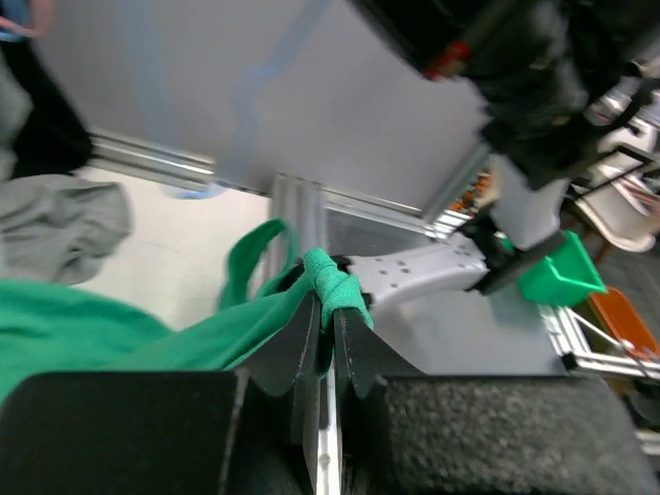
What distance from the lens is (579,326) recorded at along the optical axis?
79.7 cm

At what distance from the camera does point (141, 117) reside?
560mm

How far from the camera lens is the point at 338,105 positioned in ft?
1.909

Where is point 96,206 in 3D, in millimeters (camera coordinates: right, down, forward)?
(-296, -59, 504)

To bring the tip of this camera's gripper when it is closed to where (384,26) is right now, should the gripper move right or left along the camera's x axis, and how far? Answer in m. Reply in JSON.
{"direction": "right", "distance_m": 0.026}

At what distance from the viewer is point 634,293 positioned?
2532 mm

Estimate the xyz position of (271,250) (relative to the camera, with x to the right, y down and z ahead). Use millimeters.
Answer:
(-87, -6, 583)

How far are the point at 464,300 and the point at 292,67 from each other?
1.474 ft

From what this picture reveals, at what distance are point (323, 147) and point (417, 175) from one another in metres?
0.173

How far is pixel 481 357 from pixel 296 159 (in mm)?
422

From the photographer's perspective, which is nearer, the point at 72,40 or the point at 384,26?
the point at 384,26

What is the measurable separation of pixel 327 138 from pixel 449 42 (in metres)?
0.447

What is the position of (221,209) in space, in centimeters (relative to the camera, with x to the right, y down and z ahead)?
(-16.3, -6.4, 59.2)

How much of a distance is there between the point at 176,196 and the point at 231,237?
9.9cm

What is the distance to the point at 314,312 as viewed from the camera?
11.8cm

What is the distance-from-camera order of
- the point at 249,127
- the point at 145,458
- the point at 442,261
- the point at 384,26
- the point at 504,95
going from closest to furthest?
the point at 145,458
the point at 384,26
the point at 504,95
the point at 442,261
the point at 249,127

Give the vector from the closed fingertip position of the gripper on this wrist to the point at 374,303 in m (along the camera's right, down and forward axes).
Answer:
(0.044, 0.032, 0.253)

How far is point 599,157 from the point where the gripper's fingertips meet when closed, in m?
0.266

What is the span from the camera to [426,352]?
0.577 metres

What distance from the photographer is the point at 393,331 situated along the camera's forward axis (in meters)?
0.576

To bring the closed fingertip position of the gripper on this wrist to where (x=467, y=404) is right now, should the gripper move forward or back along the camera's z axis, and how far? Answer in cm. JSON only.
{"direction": "back", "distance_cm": 11.7}

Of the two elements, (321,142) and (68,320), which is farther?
(321,142)

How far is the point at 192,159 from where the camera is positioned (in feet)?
1.914

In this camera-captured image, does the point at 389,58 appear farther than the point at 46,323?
Yes

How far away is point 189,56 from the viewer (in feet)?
1.675

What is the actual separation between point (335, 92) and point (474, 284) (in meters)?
0.322

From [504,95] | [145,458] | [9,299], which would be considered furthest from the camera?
[9,299]
